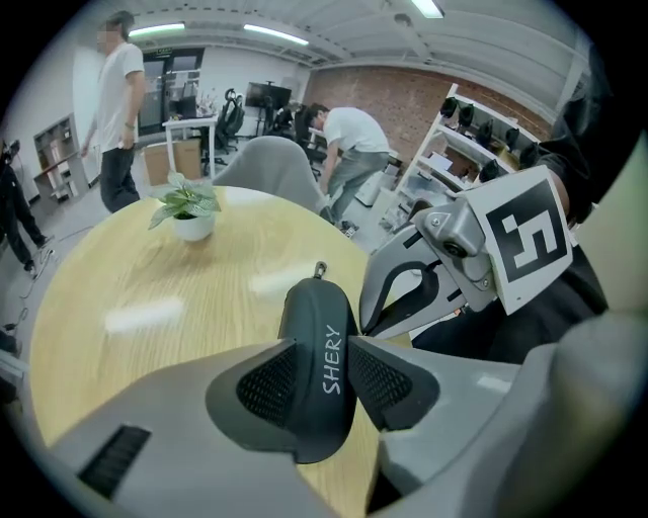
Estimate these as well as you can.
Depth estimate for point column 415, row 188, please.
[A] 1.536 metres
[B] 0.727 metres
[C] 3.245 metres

A

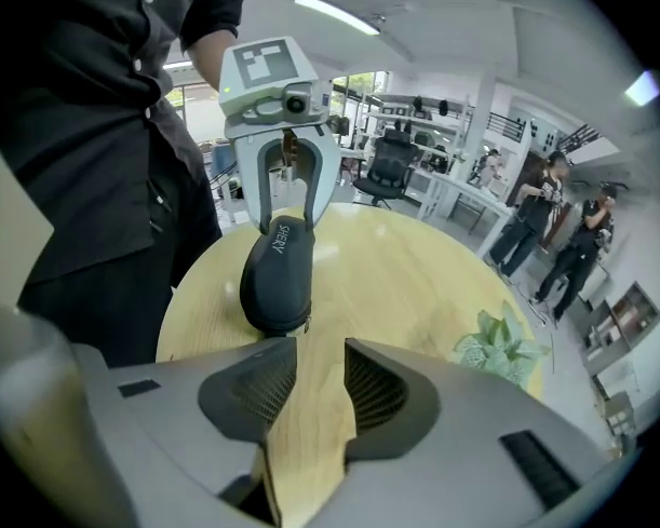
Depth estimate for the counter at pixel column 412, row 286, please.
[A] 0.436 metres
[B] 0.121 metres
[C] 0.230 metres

C

